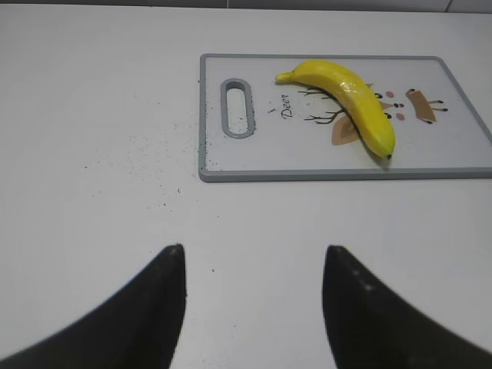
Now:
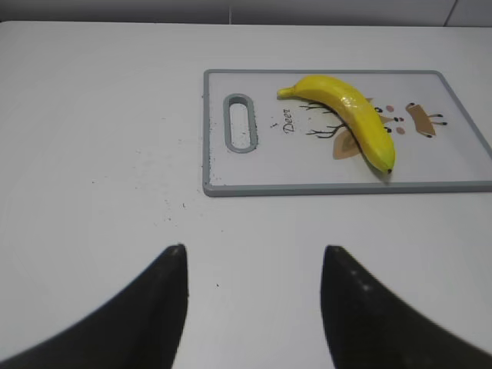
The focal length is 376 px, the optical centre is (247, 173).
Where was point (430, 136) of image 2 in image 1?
[430, 122]
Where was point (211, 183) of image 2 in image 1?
[207, 168]
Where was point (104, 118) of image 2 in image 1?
[98, 102]
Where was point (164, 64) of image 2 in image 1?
[159, 48]
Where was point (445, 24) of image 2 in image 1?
[446, 9]
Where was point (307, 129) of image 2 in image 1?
[305, 115]
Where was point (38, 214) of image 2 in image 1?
[29, 199]
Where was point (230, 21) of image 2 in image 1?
[227, 6]
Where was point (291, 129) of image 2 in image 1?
[289, 114]
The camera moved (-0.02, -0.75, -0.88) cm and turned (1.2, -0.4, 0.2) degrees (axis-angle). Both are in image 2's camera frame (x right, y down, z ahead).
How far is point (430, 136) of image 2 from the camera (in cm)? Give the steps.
Match in image 1: (430, 122)
Lens distortion: small
Without the rotation = (430, 122) rotated by (-1.2, 0.4, -0.2) degrees = (433, 129)
Disparity in y = 129 - 136 = -7 px, too small to triangulate
Estimated depth ≈ 48.6 cm
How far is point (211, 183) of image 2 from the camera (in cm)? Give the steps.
Match in image 1: (207, 168)
Lens distortion: small
Without the rotation = (207, 168) rotated by (-1.2, 0.4, -0.2) degrees = (210, 176)
Disparity in y = 176 - 183 = -7 px, too small to triangulate
Estimated depth ≈ 42.5 cm
